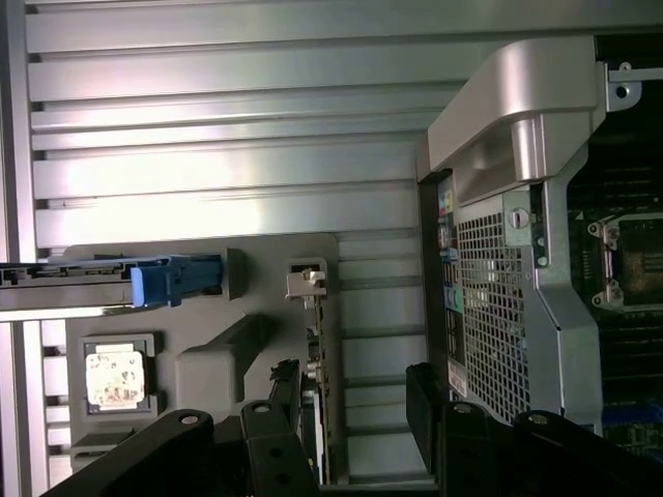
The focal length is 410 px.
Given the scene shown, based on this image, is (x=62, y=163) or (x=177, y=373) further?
(x=62, y=163)

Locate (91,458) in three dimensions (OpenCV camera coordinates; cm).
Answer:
(-17.4, 14.9, 29.3)

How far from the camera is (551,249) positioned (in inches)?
7.02

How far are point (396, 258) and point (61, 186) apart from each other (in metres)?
0.279

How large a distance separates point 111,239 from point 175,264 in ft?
0.550

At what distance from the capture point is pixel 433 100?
333 millimetres

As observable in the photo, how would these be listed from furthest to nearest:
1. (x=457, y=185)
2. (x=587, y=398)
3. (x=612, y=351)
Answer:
(x=612, y=351) → (x=457, y=185) → (x=587, y=398)

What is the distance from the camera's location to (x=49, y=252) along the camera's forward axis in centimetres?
32.9

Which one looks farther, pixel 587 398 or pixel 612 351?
pixel 612 351

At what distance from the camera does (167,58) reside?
33.1 cm

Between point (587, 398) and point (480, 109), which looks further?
point (480, 109)

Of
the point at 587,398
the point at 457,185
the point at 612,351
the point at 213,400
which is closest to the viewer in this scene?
the point at 587,398

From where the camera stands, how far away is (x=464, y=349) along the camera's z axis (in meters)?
0.276

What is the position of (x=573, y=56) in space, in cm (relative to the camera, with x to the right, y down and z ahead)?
(9.8, -8.0, 16.3)

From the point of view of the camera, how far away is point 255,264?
326mm

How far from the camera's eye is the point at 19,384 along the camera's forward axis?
1.067 ft

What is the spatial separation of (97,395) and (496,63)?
336mm

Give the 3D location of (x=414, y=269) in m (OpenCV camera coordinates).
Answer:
(0.069, 0.013, 0.332)

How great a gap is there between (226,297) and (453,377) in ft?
0.580

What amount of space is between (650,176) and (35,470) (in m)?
0.541

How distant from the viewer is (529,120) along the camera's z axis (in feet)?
0.557

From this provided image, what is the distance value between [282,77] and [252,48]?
3.5cm

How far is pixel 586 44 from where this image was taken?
0.534 feet
